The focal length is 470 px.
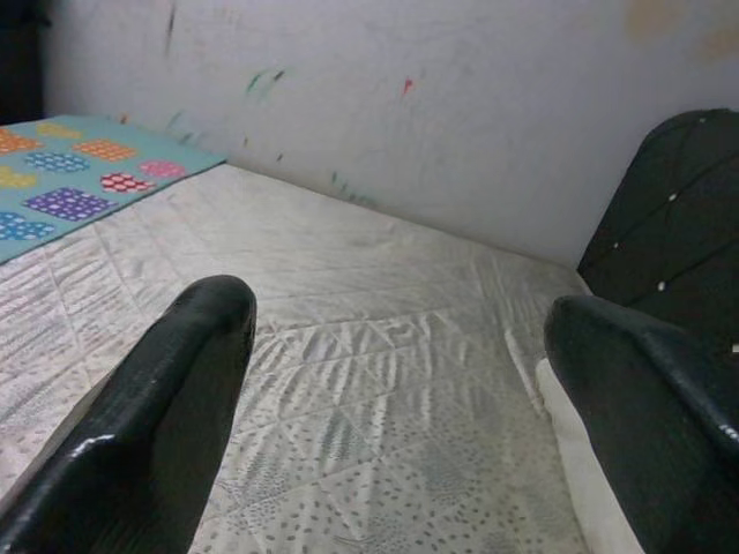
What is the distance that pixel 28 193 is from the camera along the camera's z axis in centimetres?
95.6

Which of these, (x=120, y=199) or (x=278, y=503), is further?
(x=120, y=199)

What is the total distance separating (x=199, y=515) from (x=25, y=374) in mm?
634

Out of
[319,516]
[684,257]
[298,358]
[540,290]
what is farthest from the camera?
[540,290]

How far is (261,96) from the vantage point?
140.0cm

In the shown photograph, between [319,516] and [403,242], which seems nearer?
[319,516]

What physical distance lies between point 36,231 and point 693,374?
1.02 m

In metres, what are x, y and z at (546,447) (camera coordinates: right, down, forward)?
(0.267, 0.266, 0.723)

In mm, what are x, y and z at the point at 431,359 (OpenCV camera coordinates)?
(103, 151, 840)

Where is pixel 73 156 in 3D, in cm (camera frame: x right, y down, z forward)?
(-75.0, -29.7, 116.9)

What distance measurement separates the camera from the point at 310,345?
774 mm

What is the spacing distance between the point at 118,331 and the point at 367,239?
692 mm

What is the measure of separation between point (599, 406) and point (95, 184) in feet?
4.03

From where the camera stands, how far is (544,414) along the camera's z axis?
2.609 ft

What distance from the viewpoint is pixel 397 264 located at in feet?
3.79

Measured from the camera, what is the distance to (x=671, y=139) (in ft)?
3.88

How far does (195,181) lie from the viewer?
4.155 ft

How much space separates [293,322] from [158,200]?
0.53 metres

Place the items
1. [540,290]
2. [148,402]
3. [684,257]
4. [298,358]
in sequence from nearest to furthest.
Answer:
[148,402] < [298,358] < [684,257] < [540,290]

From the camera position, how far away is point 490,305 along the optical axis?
1.10 m

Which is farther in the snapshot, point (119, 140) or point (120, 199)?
point (119, 140)

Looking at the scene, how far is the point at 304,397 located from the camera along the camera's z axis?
66.5 centimetres

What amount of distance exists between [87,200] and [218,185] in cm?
35.5
